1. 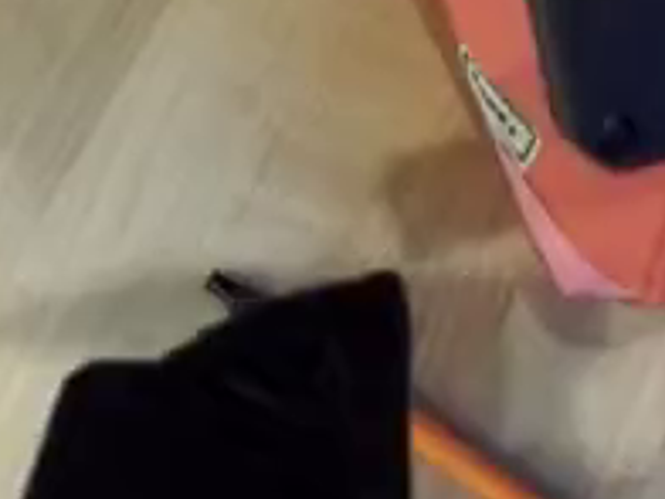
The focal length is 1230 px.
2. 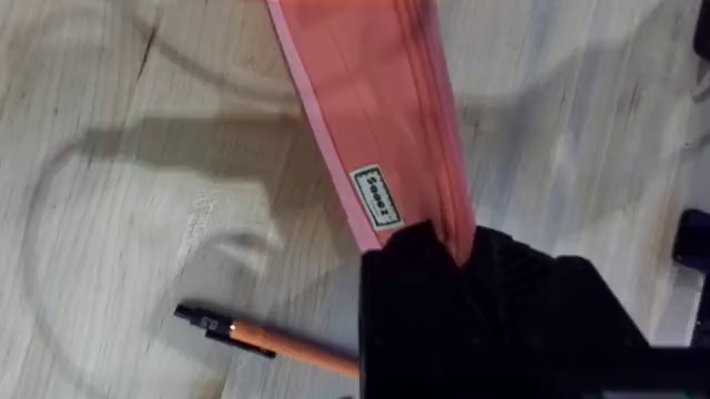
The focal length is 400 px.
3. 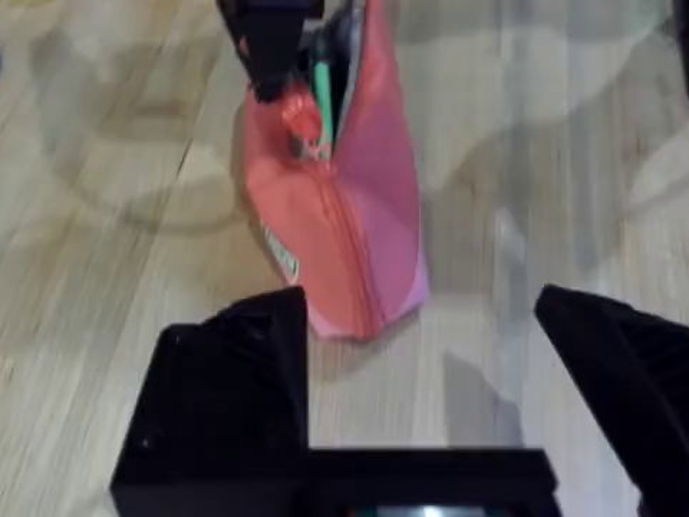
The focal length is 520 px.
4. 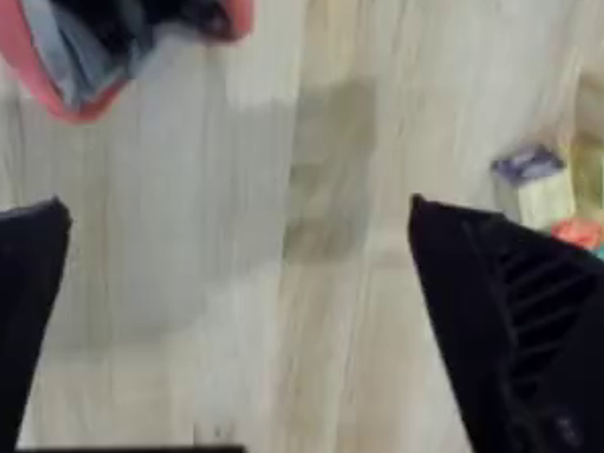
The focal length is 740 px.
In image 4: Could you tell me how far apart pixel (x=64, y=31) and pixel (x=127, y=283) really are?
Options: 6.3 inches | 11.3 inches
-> 6.3 inches
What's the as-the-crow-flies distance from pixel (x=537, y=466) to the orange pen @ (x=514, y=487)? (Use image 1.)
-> 0.5 inches
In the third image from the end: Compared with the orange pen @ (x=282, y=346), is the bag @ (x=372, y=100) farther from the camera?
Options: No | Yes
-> No
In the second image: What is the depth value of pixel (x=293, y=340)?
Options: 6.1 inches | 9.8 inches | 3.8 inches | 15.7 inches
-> 9.8 inches
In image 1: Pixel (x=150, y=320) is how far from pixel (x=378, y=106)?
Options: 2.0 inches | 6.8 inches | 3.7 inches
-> 3.7 inches
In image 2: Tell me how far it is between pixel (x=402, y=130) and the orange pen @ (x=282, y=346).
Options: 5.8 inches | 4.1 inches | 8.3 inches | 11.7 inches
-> 5.8 inches
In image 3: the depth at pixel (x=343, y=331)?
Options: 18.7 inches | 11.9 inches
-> 11.9 inches
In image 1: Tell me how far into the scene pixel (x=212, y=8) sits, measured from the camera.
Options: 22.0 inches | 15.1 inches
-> 15.1 inches
